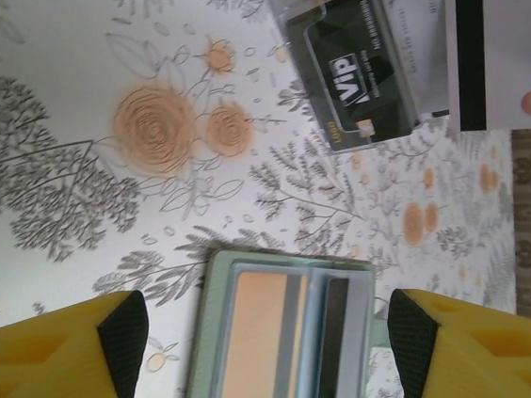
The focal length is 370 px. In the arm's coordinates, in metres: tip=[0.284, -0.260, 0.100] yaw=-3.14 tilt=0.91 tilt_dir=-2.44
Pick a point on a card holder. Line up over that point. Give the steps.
Card holder: at (214, 323)
Going straight down, the gripper lands at: (126, 267)
Gap right in the picture ≈ 0.039 m
Gap up in the picture ≈ -0.030 m
Picture right, in the arm's axes = (cos(yaw), sin(yaw)) = (cos(-3.14), sin(-3.14)) = (-1.000, -0.002)
Picture up, in the arm's axes = (-sin(yaw), cos(yaw)) = (0.002, -1.000)
Move = gap right × picture right + gap up × picture up = 0.039 × (-1.000, -0.002) + (-0.030) × (0.002, -1.000) = (-0.039, 0.030) m
New position = tip + move = (0.284, -0.260) + (-0.039, 0.030) = (0.245, -0.230) m
Length of the move = √((-0.039)² + 0.030²) = 0.049 m
Lined up already (within 0.02 m)? 0.049 ≥ 0.02, so no
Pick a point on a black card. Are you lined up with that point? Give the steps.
Black card: at (360, 73)
Going straight down, the gripper lands at: (126, 267)
Gap right in the picture ≈ 0.121 m
Gap up in the picture ≈ 0.102 m
Picture right, in the arm's axes = (cos(yaw), sin(yaw)) = (cos(-3.14), sin(-3.14)) = (-1.000, -0.002)
Picture up, in the arm's axes = (-sin(yaw), cos(yaw)) = (0.002, -1.000)
Move = gap right × picture right + gap up × picture up = 0.121 × (-1.000, -0.002) + 0.102 × (0.002, -1.000) = (-0.121, -0.102) m
New position = tip + move = (0.284, -0.260) + (-0.121, -0.102) = (0.163, -0.362) m
Length of the move = √((-0.121)² + (-0.102)²) = 0.158 m
Lined up (within 0.02 m)? 0.158 ≥ 0.02, so no
